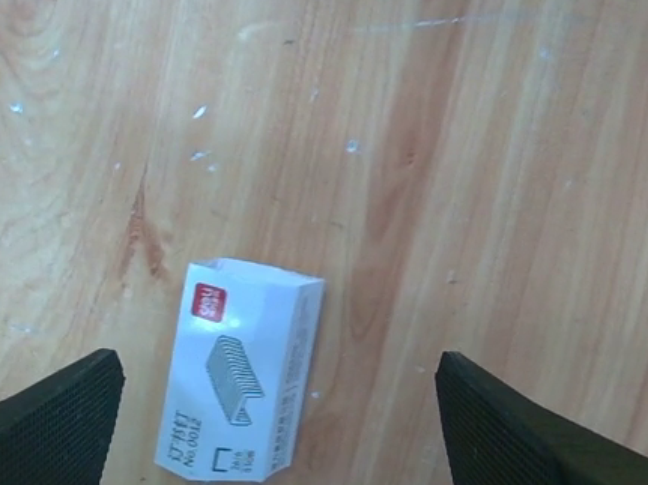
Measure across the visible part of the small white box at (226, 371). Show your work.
Physical size ≈ 3.5 cm
Edge pixels: (171, 361), (304, 386)
Size in the image = √((304 - 171)² + (386 - 361)²) = 135 px
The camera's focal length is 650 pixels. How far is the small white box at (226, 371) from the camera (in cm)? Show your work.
Distance from the camera = focal length × physical size / size in the image = 650 × 3.5 / 135 = 16.9 cm
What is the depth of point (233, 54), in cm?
16.4
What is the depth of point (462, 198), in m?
0.176
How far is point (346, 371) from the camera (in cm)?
18.3
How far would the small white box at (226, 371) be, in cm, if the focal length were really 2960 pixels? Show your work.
Distance from the camera = focal length × physical size / size in the image = 2960 × 3.5 / 135 = 76.7 cm
